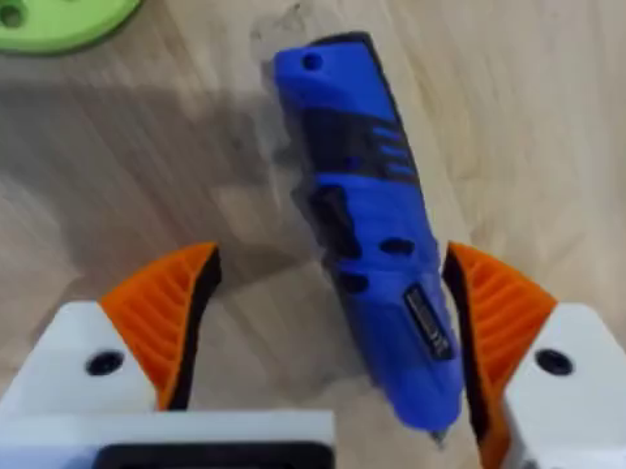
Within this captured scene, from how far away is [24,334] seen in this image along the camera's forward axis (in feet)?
0.586

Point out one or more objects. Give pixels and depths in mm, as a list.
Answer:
- screwdriver [369, 227]: 199 mm

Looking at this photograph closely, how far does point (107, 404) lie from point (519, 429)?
11.9 centimetres

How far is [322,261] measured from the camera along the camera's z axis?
0.229m

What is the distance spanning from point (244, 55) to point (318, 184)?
2.29 inches

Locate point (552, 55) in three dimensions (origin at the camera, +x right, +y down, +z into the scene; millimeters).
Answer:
(132, -99, 260)

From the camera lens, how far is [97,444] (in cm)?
12.6

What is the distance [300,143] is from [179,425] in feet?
0.403

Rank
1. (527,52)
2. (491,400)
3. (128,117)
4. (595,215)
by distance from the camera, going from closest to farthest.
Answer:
(491,400), (128,117), (527,52), (595,215)

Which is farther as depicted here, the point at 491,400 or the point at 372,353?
the point at 372,353

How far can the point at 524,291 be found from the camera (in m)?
0.159

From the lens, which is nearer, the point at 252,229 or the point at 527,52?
the point at 252,229

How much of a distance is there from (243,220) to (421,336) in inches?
3.90

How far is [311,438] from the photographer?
127mm

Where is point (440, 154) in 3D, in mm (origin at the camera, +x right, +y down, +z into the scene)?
(65, -41, 243)

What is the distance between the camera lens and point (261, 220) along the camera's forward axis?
0.209m

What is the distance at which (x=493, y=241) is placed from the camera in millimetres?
279

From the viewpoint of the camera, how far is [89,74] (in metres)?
0.163
